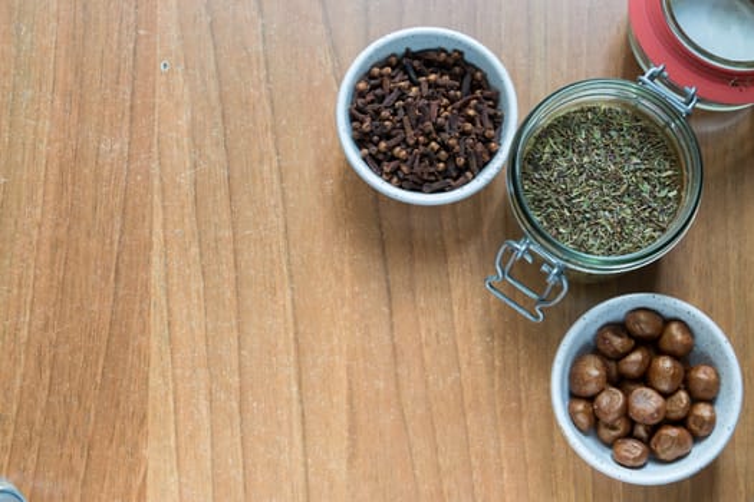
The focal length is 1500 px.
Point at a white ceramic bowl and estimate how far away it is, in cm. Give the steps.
Pixel: (700, 353)
Edges: (563, 340), (733, 431)
Size in the image = √((733 − 563)² + (431 − 340)²) = 193 px
Actual size ≈ 9.4 cm
Depth = focal length × actual size / size in the image = 1500 × 9.4 / 193 = 73.1 cm
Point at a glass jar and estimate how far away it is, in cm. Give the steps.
Pixel: (563, 254)
Edges: (512, 306), (664, 73)
Size in the image = √((664 − 512)² + (306 − 73)²) = 278 px
Actual size ≈ 13.5 cm
Depth = focal length × actual size / size in the image = 1500 × 13.5 / 278 = 72.8 cm
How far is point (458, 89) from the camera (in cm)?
76.4
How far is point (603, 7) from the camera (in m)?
0.78
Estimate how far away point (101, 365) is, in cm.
78.1
